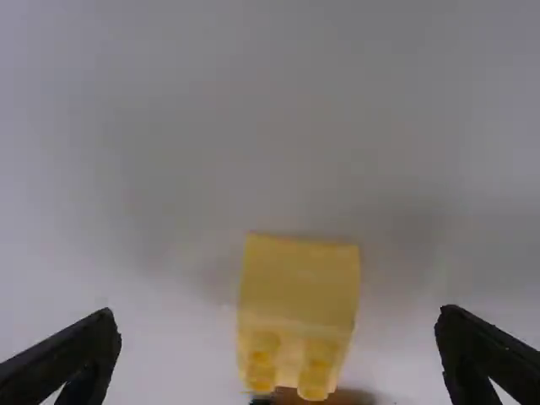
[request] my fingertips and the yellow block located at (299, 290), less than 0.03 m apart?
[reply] yes
